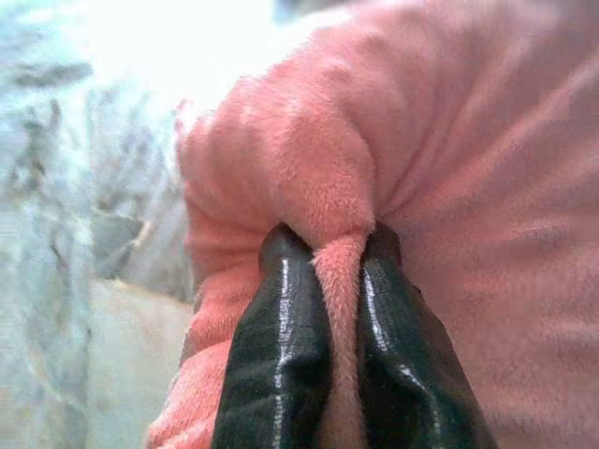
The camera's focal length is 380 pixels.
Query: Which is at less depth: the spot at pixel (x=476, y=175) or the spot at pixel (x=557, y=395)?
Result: The spot at pixel (x=557, y=395).
